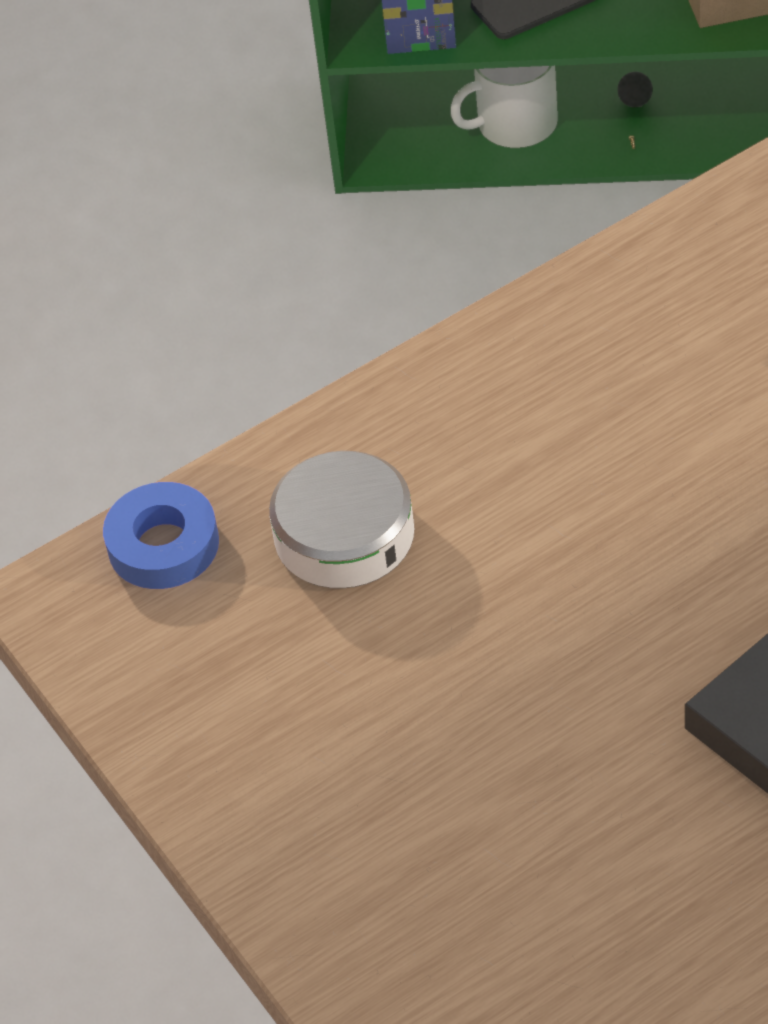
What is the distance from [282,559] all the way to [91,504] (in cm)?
120.5

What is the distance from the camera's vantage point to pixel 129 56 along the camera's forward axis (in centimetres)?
329.2

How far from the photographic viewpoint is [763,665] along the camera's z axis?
1580 mm

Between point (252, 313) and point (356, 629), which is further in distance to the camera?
point (252, 313)

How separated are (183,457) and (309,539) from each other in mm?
1249

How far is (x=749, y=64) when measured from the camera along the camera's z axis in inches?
125.14

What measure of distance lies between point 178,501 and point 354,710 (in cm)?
18.3

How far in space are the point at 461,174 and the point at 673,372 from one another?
1380 mm

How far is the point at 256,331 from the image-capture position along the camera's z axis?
2.994 m

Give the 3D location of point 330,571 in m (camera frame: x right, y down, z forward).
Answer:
(-0.032, 0.035, 1.656)

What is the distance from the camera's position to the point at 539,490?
5.603 ft

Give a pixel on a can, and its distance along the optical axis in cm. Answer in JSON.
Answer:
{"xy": [342, 519], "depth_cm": 166.1}

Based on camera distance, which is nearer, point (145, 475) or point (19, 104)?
point (145, 475)

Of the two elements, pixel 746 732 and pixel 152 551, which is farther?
pixel 152 551

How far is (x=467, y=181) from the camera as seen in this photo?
3.098 m

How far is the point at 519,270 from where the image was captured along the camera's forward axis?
9.901 feet

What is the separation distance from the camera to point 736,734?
1.552m

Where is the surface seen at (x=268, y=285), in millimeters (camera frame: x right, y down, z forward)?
(-125, -245, 3036)
